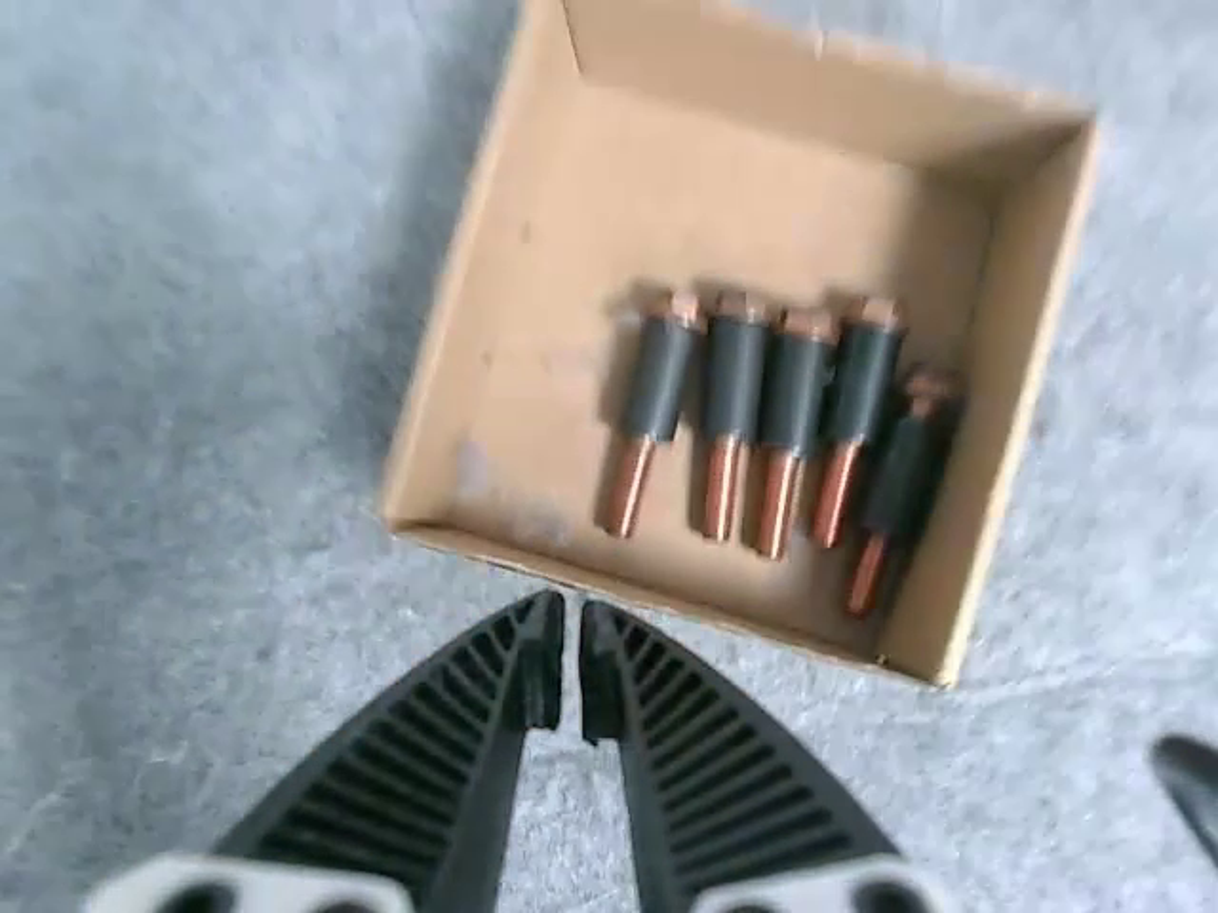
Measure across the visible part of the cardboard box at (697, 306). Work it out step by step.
Physical size ≈ 15.2 cm
Edge pixels: (453, 238), (1033, 401)
Apparent size = sqrt((1033 - 453)^2 + (401 - 238)^2) = 602 px
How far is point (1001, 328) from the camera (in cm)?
23.8
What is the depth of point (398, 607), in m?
0.264
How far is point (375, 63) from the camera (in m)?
0.275
